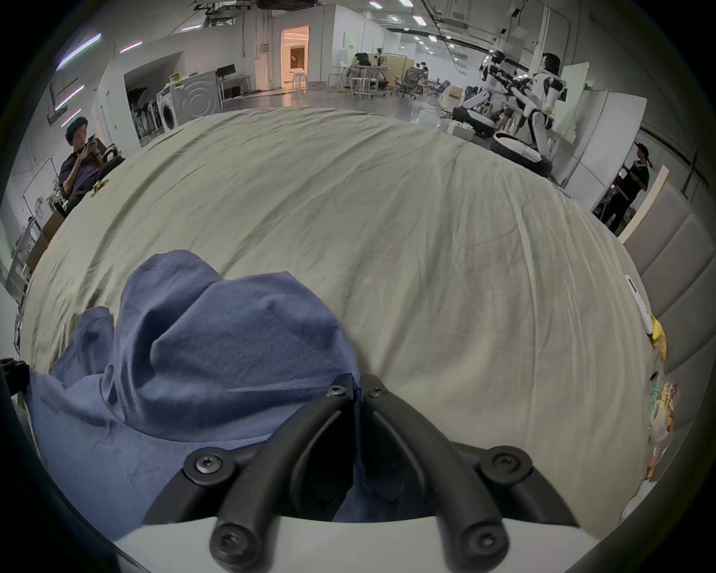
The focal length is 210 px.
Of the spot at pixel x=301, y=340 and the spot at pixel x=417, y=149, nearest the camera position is the spot at pixel x=301, y=340.
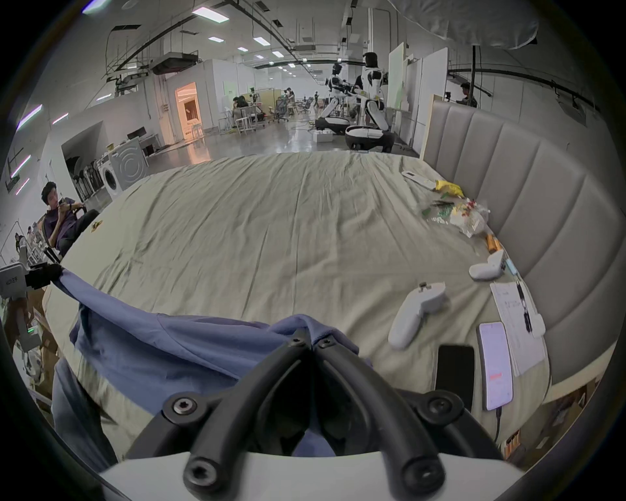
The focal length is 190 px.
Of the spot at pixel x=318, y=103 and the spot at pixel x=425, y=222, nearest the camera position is the spot at pixel x=425, y=222.
